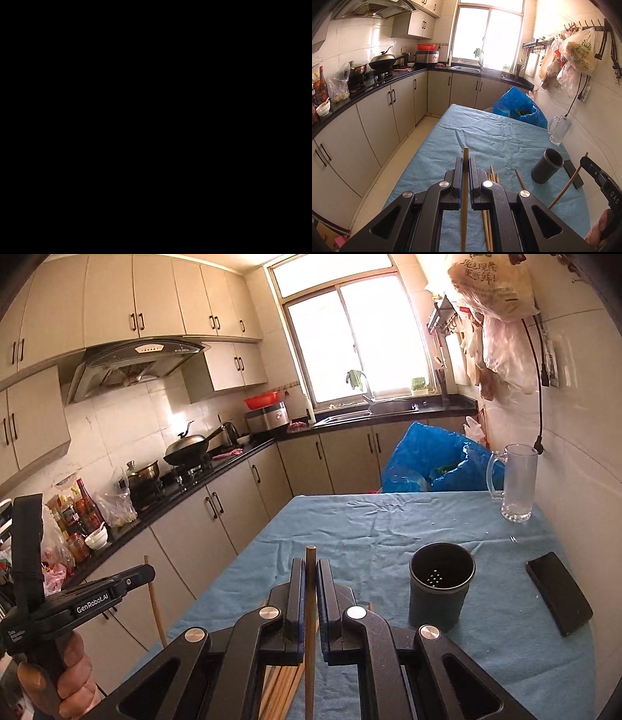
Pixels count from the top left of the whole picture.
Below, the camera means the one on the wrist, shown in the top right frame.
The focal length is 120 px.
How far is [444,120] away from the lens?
525 mm

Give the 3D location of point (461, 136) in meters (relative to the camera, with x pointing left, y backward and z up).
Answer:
(0.019, -0.453, -0.027)

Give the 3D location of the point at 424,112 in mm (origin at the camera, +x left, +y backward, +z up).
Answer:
(638, -1764, 271)

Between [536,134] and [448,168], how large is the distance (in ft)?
1.64

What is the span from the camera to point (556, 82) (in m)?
0.76

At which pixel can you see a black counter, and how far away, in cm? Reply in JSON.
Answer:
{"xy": [376, 85], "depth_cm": 69.4}

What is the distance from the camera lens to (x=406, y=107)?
47.46 inches

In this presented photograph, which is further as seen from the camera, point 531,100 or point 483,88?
point 483,88

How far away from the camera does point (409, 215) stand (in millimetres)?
52

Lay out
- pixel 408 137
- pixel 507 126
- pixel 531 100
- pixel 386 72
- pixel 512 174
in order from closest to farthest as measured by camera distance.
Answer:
pixel 512 174 < pixel 507 126 < pixel 531 100 < pixel 386 72 < pixel 408 137

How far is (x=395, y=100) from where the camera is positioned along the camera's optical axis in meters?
0.96

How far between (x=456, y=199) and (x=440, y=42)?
2233 millimetres

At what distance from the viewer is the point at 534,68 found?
1242 mm

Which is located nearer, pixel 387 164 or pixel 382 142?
pixel 382 142

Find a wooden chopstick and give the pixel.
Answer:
(464, 191)

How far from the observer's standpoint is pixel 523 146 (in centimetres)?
46.6

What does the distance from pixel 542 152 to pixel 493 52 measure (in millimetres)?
1892

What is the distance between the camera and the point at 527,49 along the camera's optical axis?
129.1 cm

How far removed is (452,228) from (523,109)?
93.6cm

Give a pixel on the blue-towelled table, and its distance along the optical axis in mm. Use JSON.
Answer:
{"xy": [483, 135], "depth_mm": 482}
